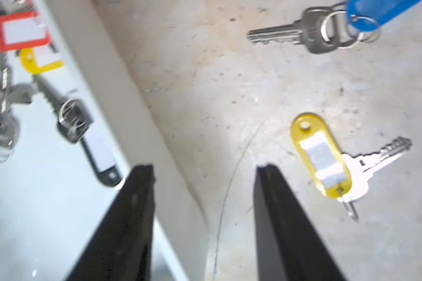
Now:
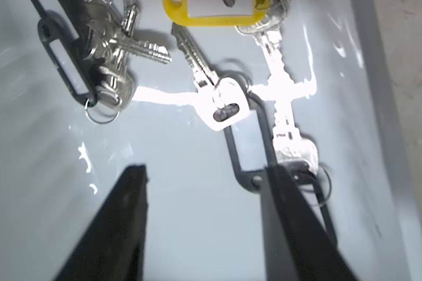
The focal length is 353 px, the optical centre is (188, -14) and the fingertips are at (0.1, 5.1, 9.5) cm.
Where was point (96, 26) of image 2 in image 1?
out of view
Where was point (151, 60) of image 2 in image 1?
[24, 105]
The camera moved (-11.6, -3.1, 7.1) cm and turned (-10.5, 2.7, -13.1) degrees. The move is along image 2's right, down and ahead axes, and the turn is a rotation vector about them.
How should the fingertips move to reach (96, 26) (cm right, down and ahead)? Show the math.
Match in image 1: out of view, so can't triangulate
Depth by eye: about 17.3 cm
Right of the camera: about -4.5 cm
Down from the camera: about 1.8 cm
Offset = (right, down, depth) - fingertips = (-4.5, 1.8, 17.3) - (0.1, 5.1, 9.5) = (-4.6, -3.3, 7.8) cm
Between the fingers? no
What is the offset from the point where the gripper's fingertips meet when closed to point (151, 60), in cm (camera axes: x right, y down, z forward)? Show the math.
Match in image 1: (24, 105)
Lens distortion: small
With the camera's turn undone = (24, 105) rotated by (10.5, -2.7, 13.1) degrees = (-6, -2)
Shift in x = -6 - 151 = -157 px
Pixels from centre = -6 - 188 = -194 px
Depth = (focal length * move right - pixels from centre * move ahead) / shift = (353 * (-11.6) - (-194) * 7.1) / (-157) = (-4094.8 - (-1377.4)) / (-157) = -2717.4 / (-157) = 17.3 cm
Right of the camera: about -1.8 cm
Down from the camera: about 3.4 cm
Offset = (right, down, depth) - fingertips = (-1.8, 3.4, 17.3) - (0.1, 5.1, 9.5) = (-1.9, -1.7, 7.8) cm
Between the fingers? no
